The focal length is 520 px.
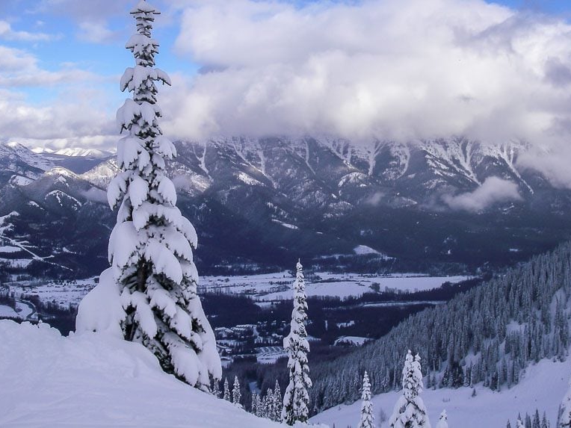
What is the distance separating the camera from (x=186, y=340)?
1937cm

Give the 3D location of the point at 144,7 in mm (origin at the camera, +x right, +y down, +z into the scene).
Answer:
(-5351, -7836, 19861)

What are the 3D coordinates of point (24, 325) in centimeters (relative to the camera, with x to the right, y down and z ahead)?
(-923, 394, 1845)

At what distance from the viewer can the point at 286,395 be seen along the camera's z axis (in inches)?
1512

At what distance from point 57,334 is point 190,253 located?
5.20 m

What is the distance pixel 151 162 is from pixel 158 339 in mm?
6407

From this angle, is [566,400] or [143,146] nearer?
[143,146]

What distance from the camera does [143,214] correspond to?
1822cm

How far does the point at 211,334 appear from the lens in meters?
20.3

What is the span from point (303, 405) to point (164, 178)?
24632 mm

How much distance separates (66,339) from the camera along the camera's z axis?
54.0ft

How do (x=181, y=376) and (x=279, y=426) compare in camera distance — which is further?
(x=181, y=376)

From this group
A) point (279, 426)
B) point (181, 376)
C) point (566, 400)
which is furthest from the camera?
point (566, 400)

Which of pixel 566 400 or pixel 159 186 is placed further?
pixel 566 400

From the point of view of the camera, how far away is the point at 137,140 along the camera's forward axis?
1897 centimetres

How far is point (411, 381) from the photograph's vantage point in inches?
1375

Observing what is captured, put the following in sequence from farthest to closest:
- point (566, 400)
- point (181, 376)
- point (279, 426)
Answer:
point (566, 400)
point (181, 376)
point (279, 426)

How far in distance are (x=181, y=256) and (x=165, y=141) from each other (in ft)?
13.9

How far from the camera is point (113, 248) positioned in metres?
18.4

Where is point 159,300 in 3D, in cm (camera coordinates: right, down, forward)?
(-435, 300, 1808)

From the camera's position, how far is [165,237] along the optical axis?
1890 centimetres

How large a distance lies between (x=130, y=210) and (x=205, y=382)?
684cm

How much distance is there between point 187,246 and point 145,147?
3.97 metres
